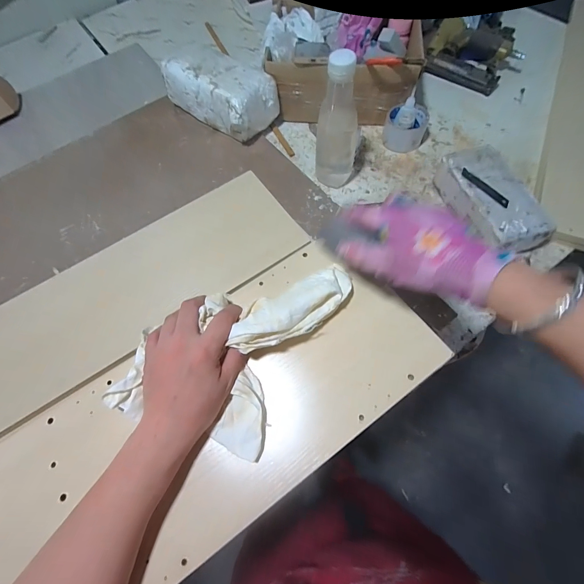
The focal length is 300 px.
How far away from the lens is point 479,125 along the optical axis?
26.76 inches

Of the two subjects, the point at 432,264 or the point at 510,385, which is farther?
the point at 510,385

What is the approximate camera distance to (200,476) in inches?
10.96

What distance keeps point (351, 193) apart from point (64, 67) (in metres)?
0.964

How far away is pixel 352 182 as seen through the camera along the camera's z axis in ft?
2.065

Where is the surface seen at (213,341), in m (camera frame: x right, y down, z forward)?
(-0.073, 0.046, 0.279)

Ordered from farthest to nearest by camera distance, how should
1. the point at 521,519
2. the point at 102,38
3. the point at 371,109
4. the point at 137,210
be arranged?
the point at 521,519 > the point at 102,38 > the point at 371,109 > the point at 137,210

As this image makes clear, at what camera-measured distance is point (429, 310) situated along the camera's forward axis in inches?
19.24

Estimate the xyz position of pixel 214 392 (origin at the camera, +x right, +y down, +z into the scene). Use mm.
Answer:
(-71, 92, 272)

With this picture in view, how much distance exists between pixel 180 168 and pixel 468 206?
0.586 meters

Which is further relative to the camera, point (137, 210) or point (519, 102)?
point (519, 102)

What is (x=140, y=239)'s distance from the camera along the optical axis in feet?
1.684

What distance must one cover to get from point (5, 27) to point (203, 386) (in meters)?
1.316

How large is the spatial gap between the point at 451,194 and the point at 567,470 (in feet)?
3.404

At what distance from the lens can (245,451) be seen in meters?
0.273

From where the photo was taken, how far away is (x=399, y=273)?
10.40 inches

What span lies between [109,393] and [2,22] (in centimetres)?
127.0

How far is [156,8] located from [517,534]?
2.106 metres

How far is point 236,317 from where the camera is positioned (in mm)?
303

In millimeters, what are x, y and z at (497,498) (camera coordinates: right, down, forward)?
(753, 757, 1094)

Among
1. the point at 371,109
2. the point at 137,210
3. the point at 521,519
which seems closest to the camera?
the point at 137,210

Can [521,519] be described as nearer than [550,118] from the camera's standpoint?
No

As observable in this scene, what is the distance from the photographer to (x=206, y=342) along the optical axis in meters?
0.278
